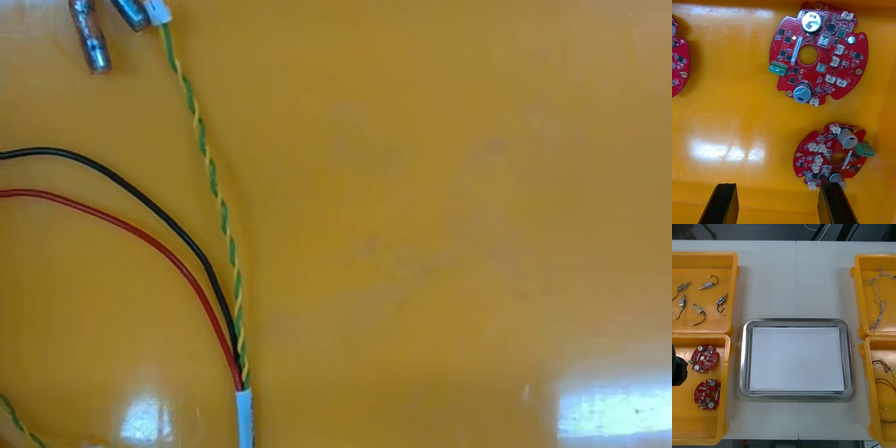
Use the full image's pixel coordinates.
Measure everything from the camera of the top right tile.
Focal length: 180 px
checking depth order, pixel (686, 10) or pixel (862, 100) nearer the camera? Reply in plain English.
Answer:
Pixel (686, 10) is closest.
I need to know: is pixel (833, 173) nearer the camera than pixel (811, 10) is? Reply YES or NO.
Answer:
NO.
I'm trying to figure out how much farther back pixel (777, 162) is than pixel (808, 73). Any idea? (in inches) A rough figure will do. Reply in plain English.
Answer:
Looks like 2 in.
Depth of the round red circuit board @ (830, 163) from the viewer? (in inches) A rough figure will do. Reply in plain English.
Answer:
I'd estimate 9 in.
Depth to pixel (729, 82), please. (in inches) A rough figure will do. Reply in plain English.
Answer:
8 in from the camera.
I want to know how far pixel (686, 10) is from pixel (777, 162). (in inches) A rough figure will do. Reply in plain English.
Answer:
Looks like 8 in.
